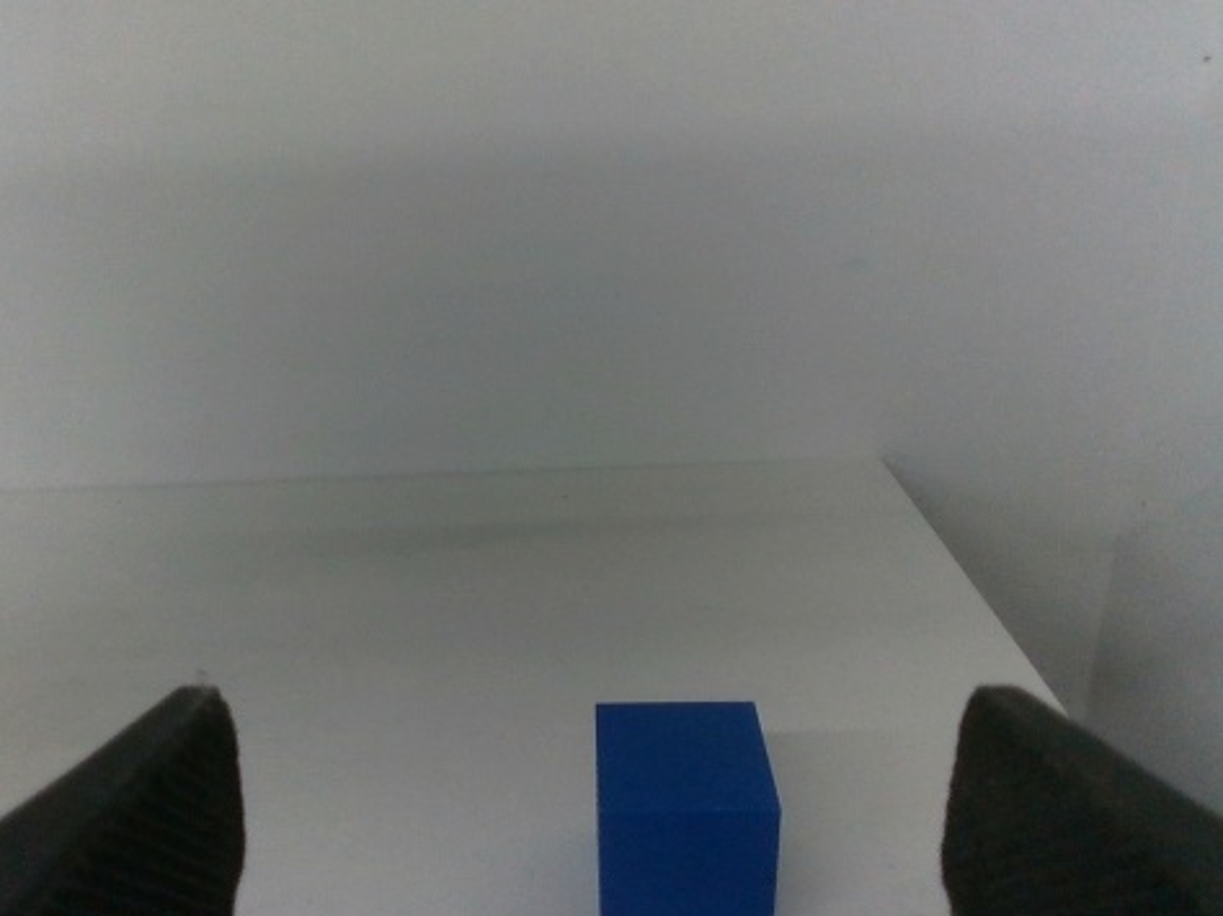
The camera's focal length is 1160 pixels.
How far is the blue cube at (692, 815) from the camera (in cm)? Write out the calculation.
True span ≈ 4.8 cm
Edges: (599, 815), (777, 815)
Apparent span = 777 - 599 = 178 px
Distance = focal length × true span / apparent span = 1160 × 4.8 / 178 = 31.3 cm
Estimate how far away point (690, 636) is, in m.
0.499
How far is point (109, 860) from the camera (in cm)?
8.8
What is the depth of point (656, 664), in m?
0.481
